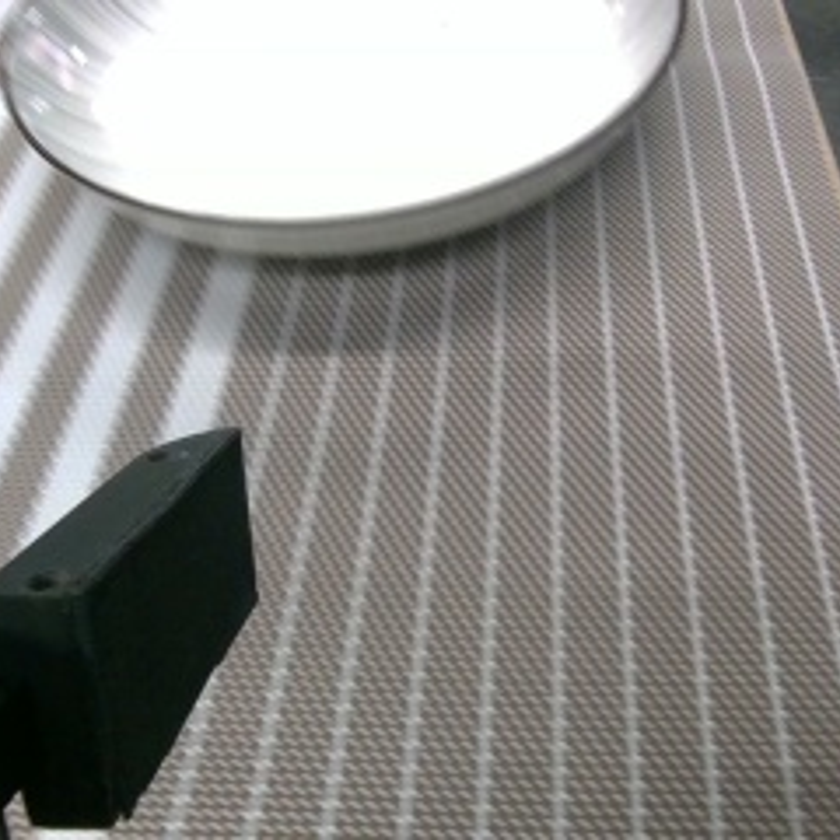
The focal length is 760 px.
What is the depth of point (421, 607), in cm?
14.6
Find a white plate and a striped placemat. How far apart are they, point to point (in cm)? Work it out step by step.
White plate: at (337, 106), depth ≈ 22.4 cm
Striped placemat: at (547, 526), depth ≈ 15.4 cm
Offset in the image plane ≈ 12.8 cm
Depth offset = 22.4 - 15.4 = 7.0 cm
Straight-line distance = sqrt(offset in the image plane^2 + depth offset^2) = sqrt(12.8^2 + 7.0^2) = 14.6 cm
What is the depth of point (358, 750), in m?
0.13
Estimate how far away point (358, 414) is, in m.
0.17
